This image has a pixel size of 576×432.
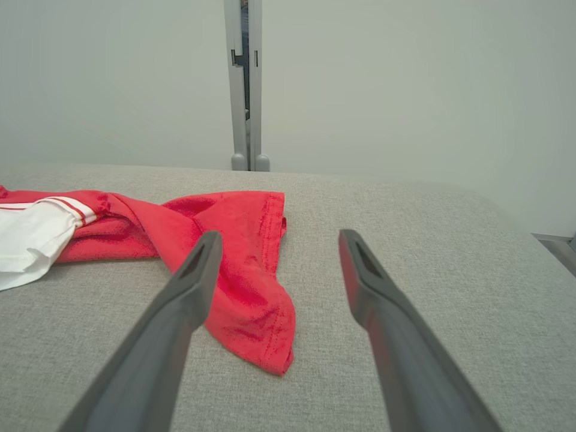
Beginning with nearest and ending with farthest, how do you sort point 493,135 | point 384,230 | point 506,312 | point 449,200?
1. point 506,312
2. point 384,230
3. point 449,200
4. point 493,135

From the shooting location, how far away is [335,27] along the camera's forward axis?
2.198ft

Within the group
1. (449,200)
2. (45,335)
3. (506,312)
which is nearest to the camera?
(45,335)

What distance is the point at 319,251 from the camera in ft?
1.07

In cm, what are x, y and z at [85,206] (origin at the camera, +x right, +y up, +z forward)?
(-21.4, 1.0, 29.7)

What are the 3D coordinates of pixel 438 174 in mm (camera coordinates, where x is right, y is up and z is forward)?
(415, 113, 844)

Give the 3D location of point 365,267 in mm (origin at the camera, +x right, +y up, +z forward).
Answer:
(24, -16, 94)

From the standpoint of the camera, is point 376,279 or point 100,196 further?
point 100,196

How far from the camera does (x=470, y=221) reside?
0.41m

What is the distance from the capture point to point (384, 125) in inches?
30.78

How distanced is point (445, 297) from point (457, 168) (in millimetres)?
653

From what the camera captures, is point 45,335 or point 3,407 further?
point 45,335

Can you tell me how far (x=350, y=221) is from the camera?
0.38 m

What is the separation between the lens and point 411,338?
0.07 metres

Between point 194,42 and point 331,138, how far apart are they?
1.367 feet

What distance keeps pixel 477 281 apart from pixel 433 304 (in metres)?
0.07

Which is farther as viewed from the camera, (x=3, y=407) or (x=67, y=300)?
(x=67, y=300)

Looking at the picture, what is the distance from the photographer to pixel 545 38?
2.122 feet

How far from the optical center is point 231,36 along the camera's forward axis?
687mm

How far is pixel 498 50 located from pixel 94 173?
2.822ft

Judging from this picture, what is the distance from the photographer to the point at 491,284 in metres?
0.31

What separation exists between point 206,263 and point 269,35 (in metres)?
0.74

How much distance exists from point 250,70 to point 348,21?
0.25 m
